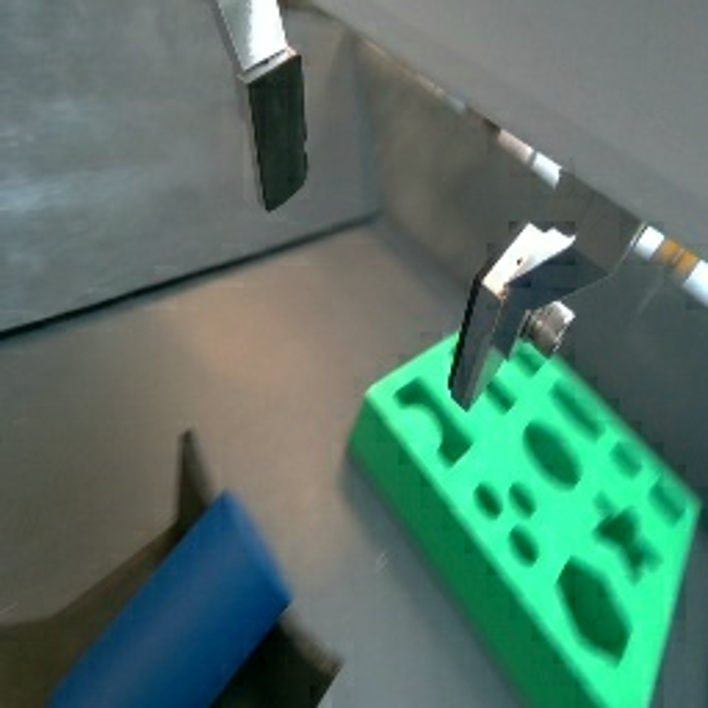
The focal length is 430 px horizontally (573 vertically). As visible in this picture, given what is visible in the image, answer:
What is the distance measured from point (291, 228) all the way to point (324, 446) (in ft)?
0.756

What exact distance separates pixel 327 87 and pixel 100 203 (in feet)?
1.058

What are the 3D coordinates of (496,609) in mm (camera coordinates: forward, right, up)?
(288, 101, -129)

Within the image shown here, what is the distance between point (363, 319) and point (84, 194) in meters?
0.273

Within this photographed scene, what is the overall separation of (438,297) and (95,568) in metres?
0.428

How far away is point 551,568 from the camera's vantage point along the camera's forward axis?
0.294 meters

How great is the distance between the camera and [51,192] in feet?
1.098

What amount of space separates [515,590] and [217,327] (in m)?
0.287

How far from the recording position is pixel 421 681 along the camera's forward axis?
27.4cm

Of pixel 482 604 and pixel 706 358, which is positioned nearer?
pixel 482 604

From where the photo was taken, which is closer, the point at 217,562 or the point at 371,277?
the point at 217,562

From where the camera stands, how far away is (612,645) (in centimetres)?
29.2

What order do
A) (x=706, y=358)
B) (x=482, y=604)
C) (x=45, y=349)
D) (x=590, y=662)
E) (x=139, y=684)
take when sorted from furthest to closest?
(x=706, y=358) → (x=45, y=349) → (x=482, y=604) → (x=590, y=662) → (x=139, y=684)

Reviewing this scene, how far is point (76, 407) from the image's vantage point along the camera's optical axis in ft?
0.991

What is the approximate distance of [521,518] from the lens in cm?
31.1

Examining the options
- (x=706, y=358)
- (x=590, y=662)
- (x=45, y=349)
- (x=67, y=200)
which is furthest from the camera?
(x=706, y=358)

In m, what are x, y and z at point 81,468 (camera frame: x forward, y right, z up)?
(0.279, -0.172, -0.056)

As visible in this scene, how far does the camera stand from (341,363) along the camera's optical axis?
0.421 meters

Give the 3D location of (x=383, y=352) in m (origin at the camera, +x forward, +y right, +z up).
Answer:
(0.452, 0.039, 0.001)

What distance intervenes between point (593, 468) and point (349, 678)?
25.1 centimetres

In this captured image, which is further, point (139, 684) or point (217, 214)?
point (217, 214)

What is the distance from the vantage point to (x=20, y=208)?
321 millimetres

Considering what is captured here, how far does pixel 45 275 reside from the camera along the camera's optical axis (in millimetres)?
328
